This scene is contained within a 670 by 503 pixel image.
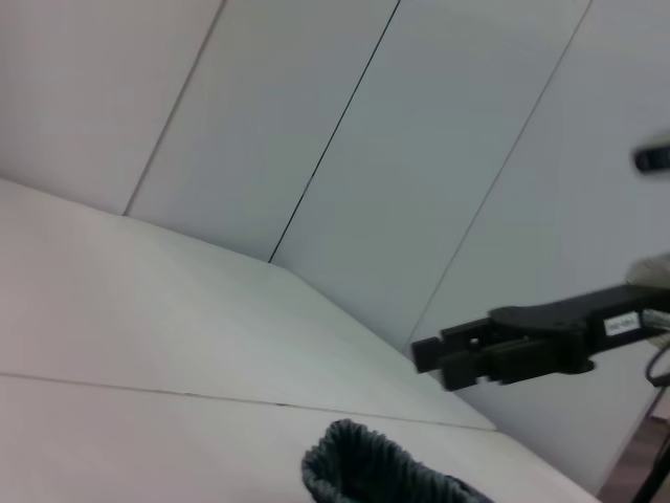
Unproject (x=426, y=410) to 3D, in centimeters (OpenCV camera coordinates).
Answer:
(13.4, 21.2, 87.4)

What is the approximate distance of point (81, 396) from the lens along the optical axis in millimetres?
461

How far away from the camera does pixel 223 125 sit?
115.6cm

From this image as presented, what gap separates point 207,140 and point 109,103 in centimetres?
19.2

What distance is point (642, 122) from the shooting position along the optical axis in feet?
3.306

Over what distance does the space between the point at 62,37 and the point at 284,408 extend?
647 mm

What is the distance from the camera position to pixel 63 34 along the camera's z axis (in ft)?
3.034

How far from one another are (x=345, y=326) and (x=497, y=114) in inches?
18.52

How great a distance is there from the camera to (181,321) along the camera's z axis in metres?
0.727

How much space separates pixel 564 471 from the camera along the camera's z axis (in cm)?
96.7

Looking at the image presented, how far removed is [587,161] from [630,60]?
174 millimetres

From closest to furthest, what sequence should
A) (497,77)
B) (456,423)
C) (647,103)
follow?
(456,423), (647,103), (497,77)

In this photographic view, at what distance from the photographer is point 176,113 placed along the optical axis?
1087mm

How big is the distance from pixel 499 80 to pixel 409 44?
0.701 feet

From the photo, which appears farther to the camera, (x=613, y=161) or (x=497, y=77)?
(x=497, y=77)

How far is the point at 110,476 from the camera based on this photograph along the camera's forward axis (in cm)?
38.9

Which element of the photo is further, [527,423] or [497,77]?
[497,77]

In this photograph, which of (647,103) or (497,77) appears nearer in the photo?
(647,103)

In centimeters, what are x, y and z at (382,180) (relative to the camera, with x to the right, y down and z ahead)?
(10.9, -14.9, 128.1)

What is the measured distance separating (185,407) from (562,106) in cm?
85.2

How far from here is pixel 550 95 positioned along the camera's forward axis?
1.107m

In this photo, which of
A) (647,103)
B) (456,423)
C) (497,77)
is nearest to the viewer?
(456,423)

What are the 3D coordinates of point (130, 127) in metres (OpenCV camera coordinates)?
(-0.321, -0.207, 1.041)
